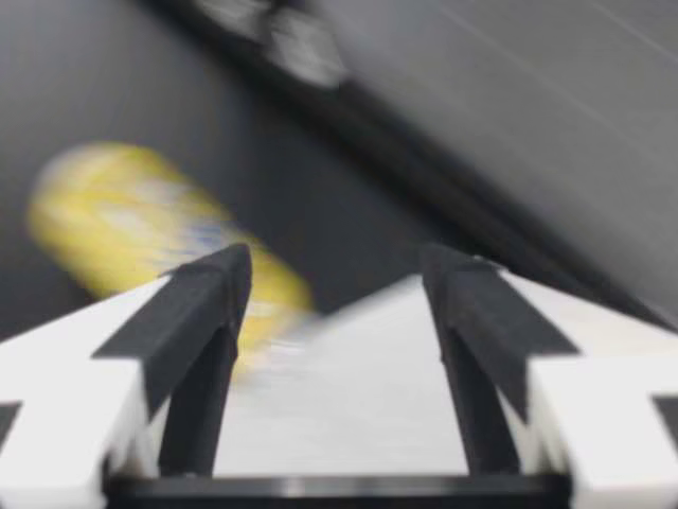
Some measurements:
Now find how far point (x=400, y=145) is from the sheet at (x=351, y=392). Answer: 16.6 cm
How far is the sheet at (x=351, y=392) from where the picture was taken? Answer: 34.9 cm
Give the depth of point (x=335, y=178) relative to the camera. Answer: 41.6 cm
